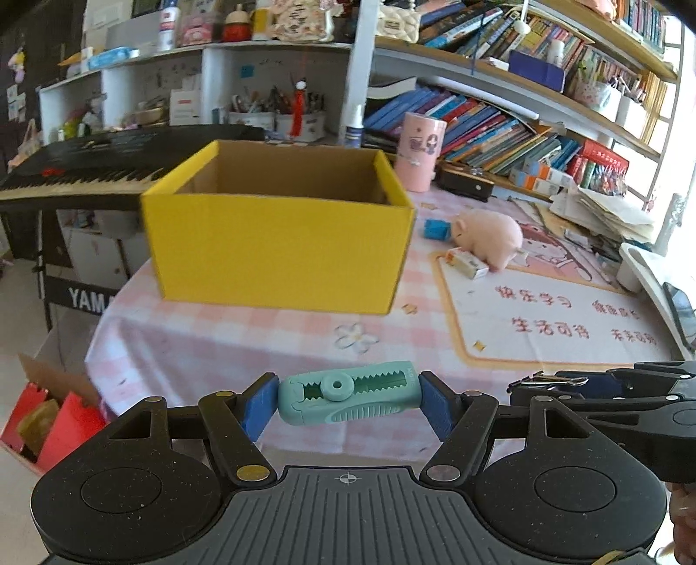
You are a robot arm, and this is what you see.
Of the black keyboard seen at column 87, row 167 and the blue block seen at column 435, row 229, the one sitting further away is the black keyboard.
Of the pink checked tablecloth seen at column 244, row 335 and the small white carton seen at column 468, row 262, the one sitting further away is the small white carton.
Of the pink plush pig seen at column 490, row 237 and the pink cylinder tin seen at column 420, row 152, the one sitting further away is the pink cylinder tin.
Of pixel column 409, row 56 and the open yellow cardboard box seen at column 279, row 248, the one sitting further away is pixel column 409, row 56.
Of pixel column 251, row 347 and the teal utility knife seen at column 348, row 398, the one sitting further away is pixel column 251, row 347.
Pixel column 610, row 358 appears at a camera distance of 32.1 cm.
